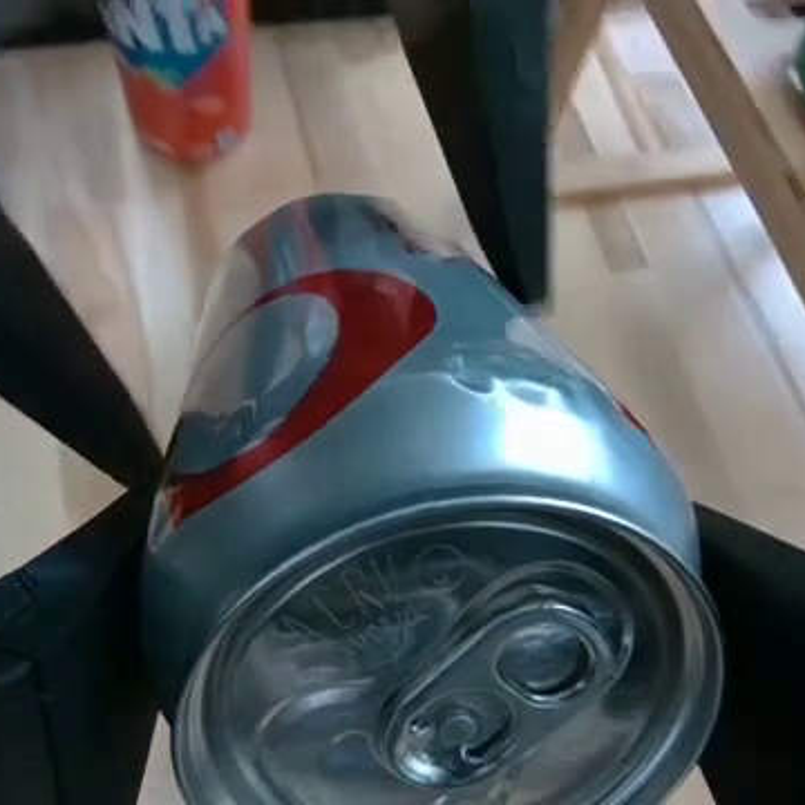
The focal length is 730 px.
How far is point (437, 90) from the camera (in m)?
0.119
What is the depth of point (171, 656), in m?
0.072
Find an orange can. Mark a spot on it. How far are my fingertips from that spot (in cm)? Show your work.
Where the fingertips would meet: at (427, 519), depth: about 10.9 cm
Orange can: at (184, 65), depth: about 31.7 cm
Forward = object depth - fingertip depth = 31.7 - 10.9 = 20.8 cm
Right of the fingertips: about -8.6 cm
Down from the fingertips: about -16.3 cm
Distance = sqrt(forward^2 + right^2 + down^2) = sqrt(20.8^2 + (-8.6)^2 + (-16.3)^2) = 27.8 cm
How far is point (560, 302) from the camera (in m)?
0.375
